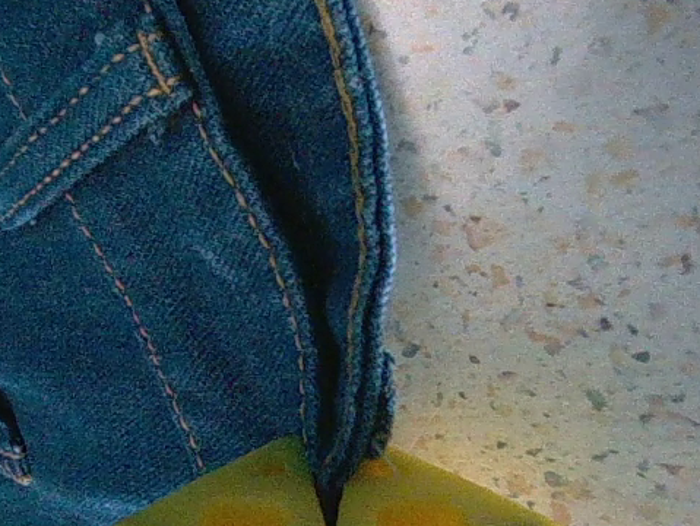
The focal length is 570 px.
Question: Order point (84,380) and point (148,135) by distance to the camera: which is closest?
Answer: Point (148,135).

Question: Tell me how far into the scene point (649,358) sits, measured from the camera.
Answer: 7.1 cm.

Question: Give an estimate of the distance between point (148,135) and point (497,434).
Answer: 7.1 cm.

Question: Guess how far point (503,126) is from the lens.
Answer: 6.9 cm.

